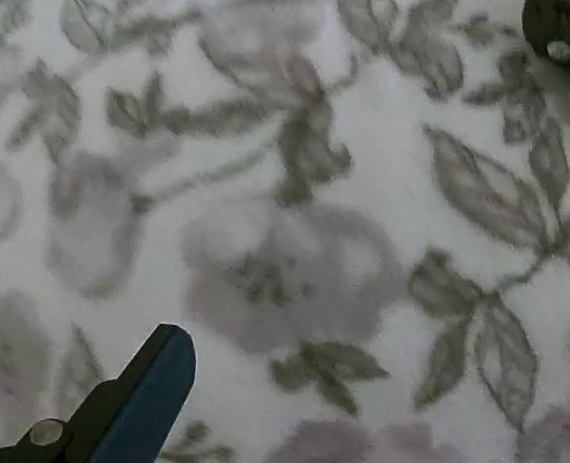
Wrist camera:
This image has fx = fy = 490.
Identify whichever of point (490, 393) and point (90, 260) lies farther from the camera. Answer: point (90, 260)
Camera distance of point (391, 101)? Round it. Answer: 0.18 m
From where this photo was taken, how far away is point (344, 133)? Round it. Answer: 0.18 m
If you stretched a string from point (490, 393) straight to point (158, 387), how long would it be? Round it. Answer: 0.10 m
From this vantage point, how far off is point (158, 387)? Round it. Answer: 0.10 m
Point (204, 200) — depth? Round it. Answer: 0.18 m
